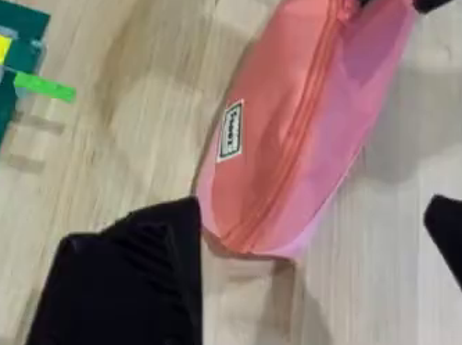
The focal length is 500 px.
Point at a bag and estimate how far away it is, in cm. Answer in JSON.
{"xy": [307, 93], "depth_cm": 27.0}
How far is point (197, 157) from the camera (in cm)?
34.2
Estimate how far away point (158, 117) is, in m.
0.345
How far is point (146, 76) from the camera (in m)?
0.354
